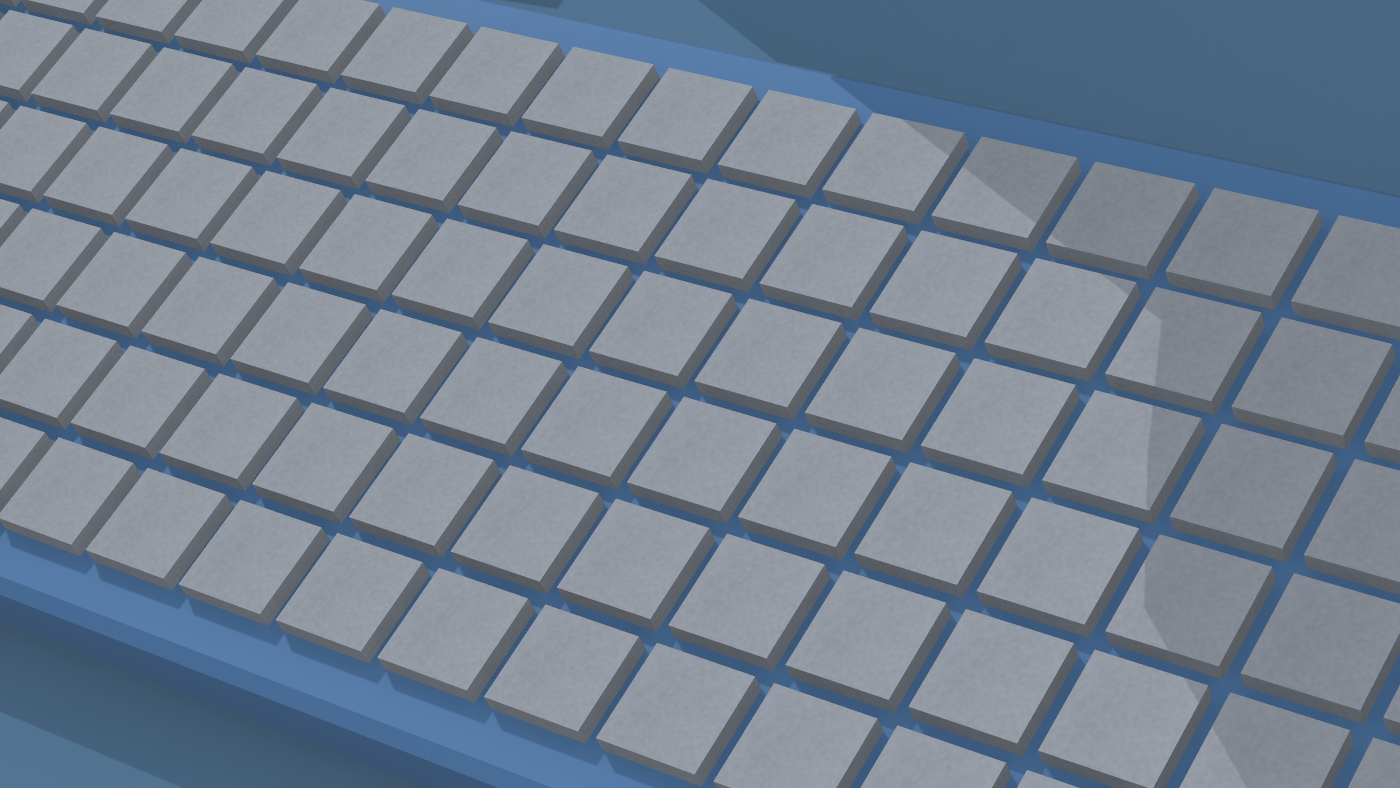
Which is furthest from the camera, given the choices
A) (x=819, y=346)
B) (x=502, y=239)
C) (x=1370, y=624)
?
(x=502, y=239)

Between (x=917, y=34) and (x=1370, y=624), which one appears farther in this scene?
(x=917, y=34)

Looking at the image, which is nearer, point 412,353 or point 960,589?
point 960,589

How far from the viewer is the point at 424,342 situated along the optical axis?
462mm

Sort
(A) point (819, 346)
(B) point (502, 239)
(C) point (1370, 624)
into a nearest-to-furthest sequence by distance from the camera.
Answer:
(C) point (1370, 624), (A) point (819, 346), (B) point (502, 239)

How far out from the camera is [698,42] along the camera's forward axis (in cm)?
51.6

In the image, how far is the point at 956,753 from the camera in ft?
1.27

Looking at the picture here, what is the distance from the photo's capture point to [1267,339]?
1.370 feet

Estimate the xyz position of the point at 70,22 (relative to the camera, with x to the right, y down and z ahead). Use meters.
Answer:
(-0.111, -0.066, 0.544)

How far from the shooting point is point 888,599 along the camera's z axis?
0.41 metres

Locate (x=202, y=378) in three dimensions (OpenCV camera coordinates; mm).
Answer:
(-76, -2, 473)

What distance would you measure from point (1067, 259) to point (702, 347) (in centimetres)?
5.4

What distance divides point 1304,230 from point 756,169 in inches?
3.37

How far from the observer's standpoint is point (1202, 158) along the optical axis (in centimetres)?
44.2

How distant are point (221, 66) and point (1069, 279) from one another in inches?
6.43

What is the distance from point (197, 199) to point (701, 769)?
0.499 feet

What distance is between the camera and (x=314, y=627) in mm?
433

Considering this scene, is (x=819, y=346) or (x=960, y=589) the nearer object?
(x=960, y=589)

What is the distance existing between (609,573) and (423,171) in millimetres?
93

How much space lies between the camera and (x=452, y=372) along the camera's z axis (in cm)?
45.6

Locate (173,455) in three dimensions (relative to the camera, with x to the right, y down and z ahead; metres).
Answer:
(-0.079, 0.009, 0.463)

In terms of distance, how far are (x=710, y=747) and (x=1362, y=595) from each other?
85 mm

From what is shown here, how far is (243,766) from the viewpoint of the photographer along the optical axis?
0.45 meters
